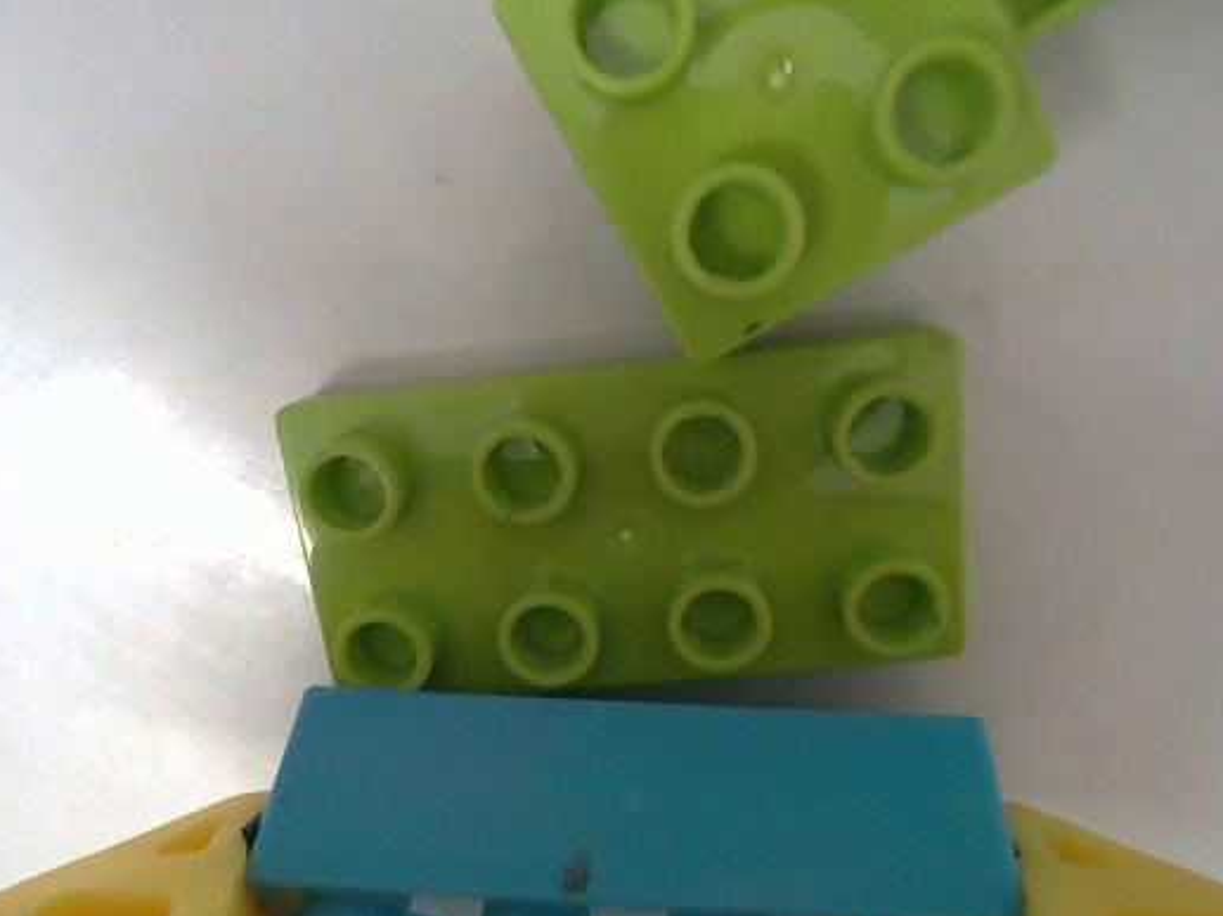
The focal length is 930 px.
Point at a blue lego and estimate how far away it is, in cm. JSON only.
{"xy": [715, 872], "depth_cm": 7.6}
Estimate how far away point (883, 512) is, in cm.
8.5
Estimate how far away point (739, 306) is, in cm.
7.2
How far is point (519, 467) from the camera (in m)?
0.088
